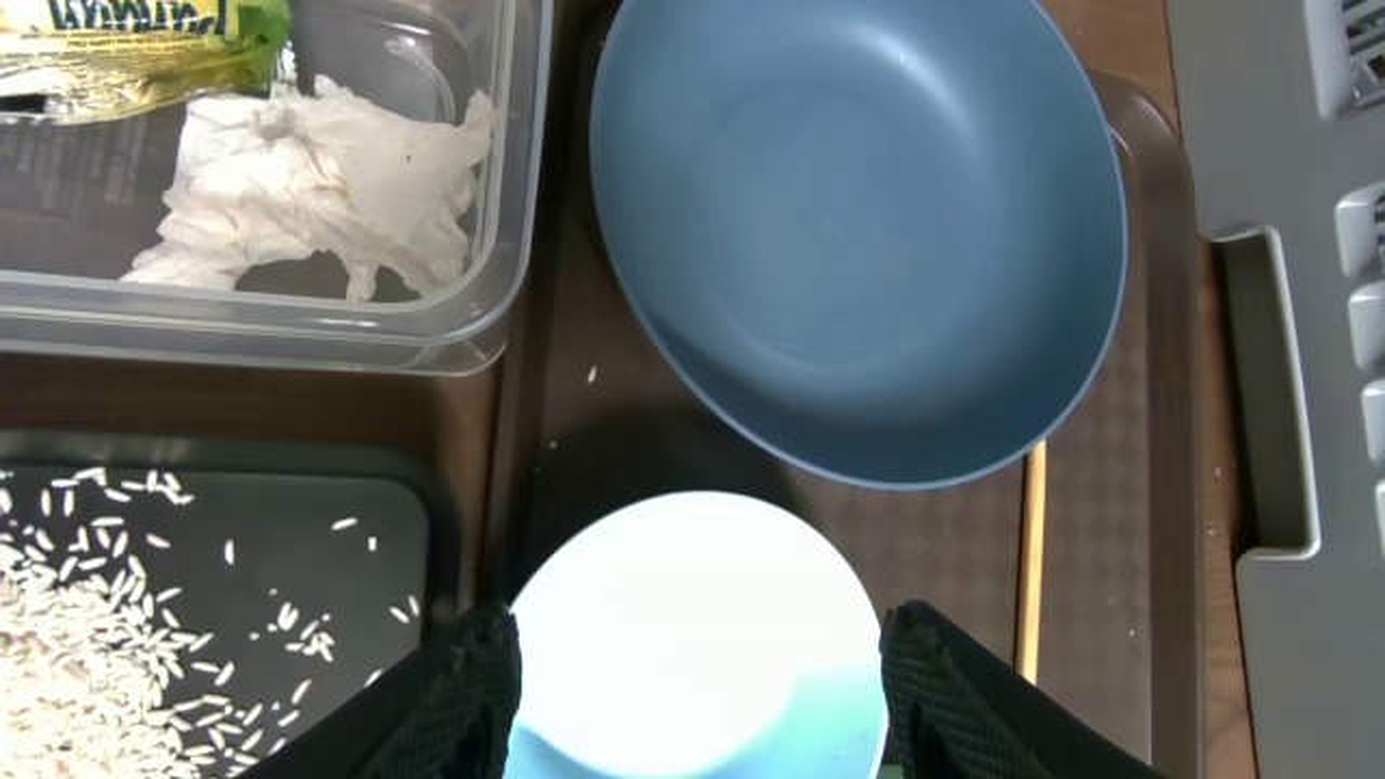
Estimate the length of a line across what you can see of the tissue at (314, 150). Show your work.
Physical size ≈ 4.9 cm
Endpoints: (305, 258), (321, 77)
Apparent size = √((321 − 305)² + (258 − 77)²) = 182 px
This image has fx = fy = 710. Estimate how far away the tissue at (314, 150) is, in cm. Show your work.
Depth = focal length × physical size ÷ apparent size = 710 × 4.9 ÷ 182 = 19.1 cm
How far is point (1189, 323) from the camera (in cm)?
32.8
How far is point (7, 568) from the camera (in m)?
0.18
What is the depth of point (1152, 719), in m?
0.30
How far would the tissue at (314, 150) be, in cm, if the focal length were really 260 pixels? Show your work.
Depth = focal length × physical size ÷ apparent size = 260 × 4.9 ÷ 182 = 7.0 cm
